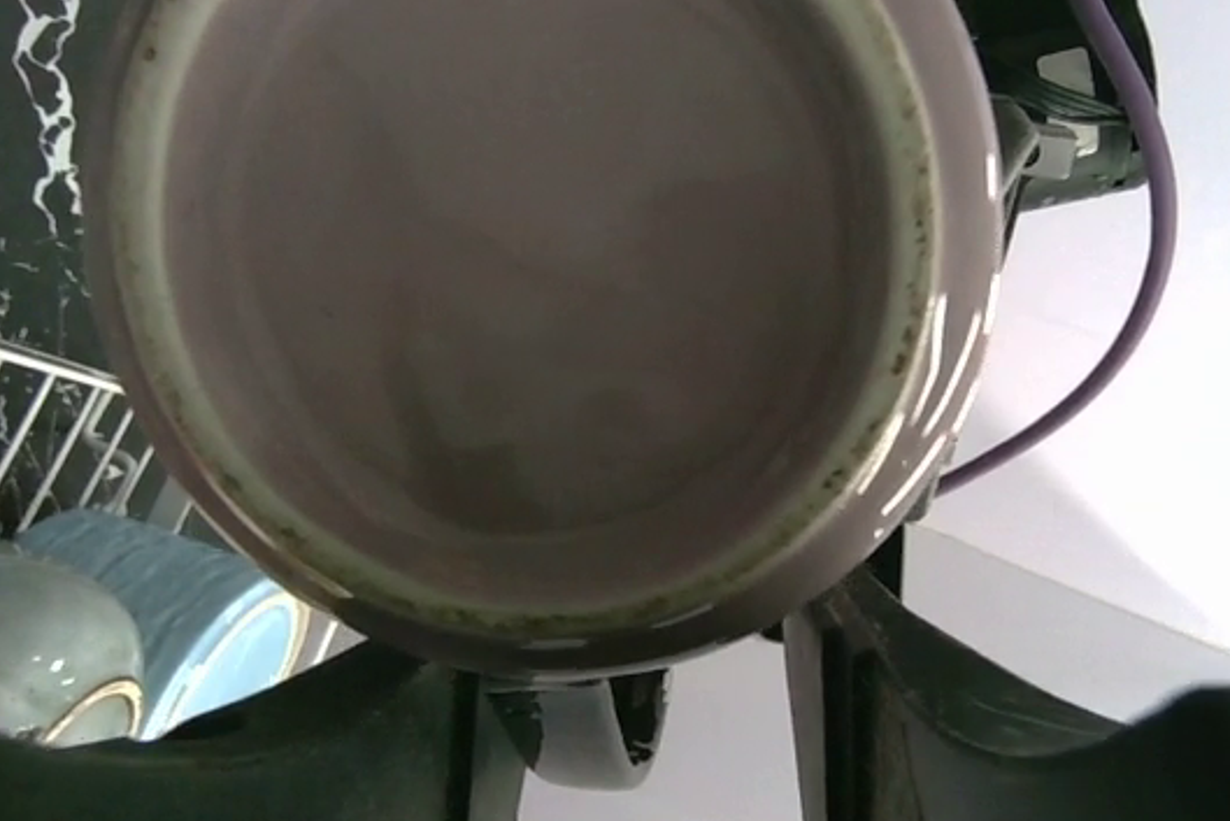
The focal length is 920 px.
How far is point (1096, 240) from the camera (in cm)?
71.0
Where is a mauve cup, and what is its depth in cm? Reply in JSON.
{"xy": [542, 226], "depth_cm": 8.0}
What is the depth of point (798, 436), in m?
0.079
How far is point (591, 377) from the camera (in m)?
0.082
